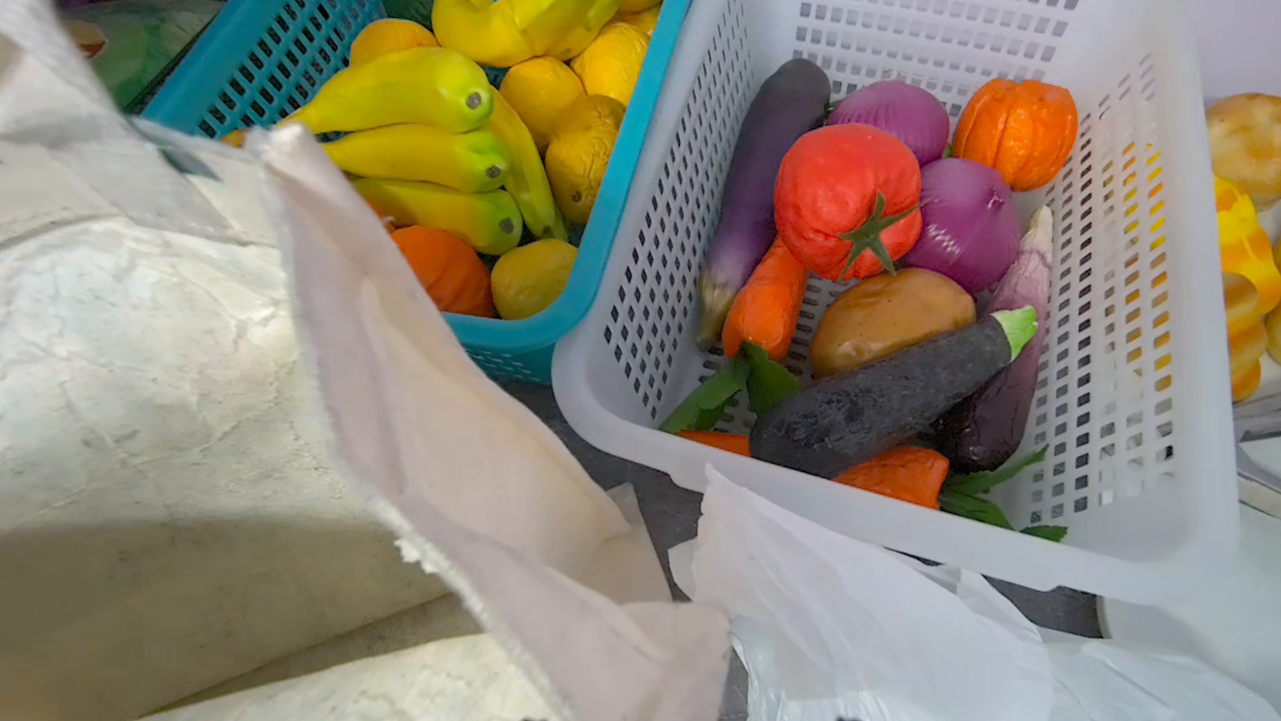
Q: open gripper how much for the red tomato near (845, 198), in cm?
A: 7.3 cm.
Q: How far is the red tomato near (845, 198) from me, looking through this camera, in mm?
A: 295 mm.
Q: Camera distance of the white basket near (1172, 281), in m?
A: 0.274 m.
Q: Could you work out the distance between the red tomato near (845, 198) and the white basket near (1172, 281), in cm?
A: 15.0 cm.
